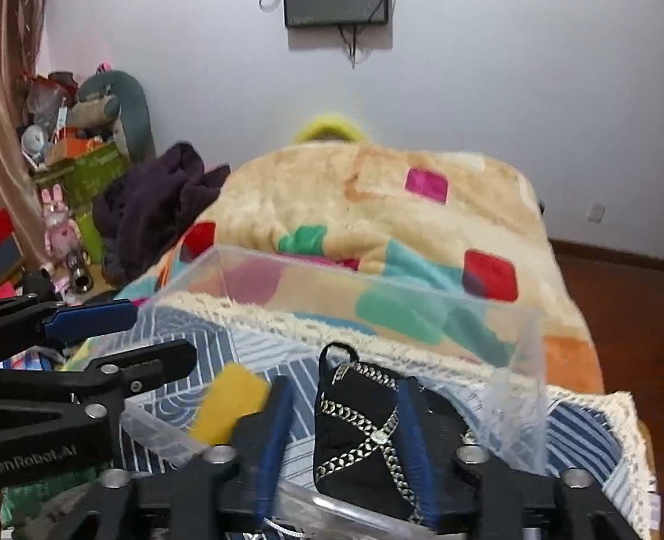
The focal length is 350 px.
Input: How much distance separates the camera from the surface at <38, 322>?
Output: 13.5cm
Input: How much distance separates the camera from the surface at <452, 65>?
Output: 118.0cm
Input: How much distance separates the camera from the surface at <523, 76>?
Output: 112.6cm
Input: How much distance separates the camera from the surface at <595, 455>?
Output: 16.9cm
